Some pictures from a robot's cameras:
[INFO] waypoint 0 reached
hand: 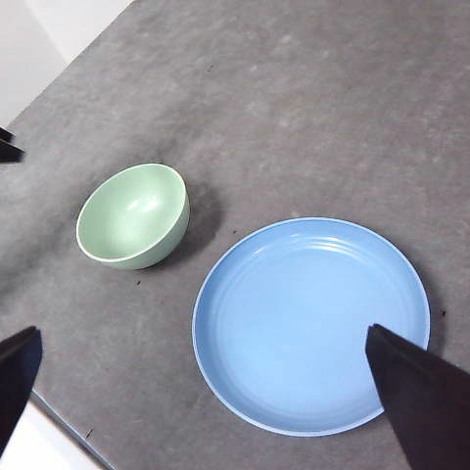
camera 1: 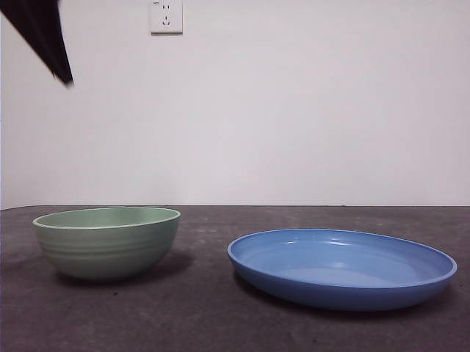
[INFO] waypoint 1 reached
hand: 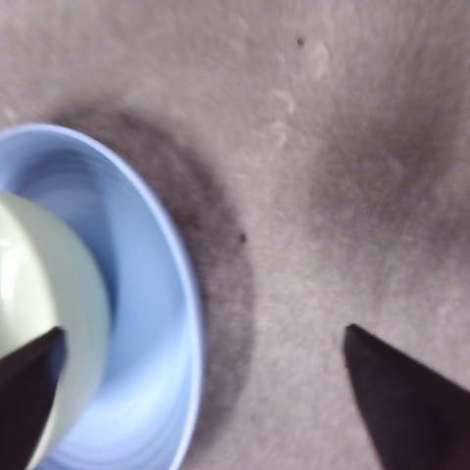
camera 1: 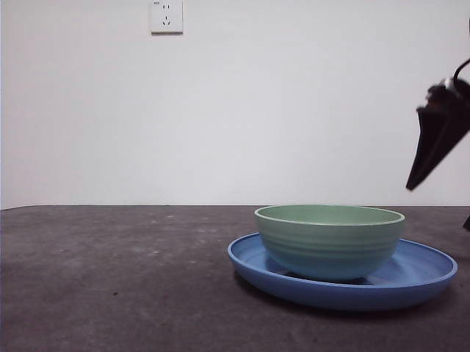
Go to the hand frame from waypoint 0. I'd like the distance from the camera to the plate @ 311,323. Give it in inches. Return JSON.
{"answer_in": 15.4}

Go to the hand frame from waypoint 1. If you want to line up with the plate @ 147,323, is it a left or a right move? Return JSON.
{"answer": "left"}

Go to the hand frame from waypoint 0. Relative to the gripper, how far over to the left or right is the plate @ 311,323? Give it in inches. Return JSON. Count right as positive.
{"right_in": 3.8}

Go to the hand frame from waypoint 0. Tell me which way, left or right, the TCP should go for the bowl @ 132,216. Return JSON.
{"answer": "left"}

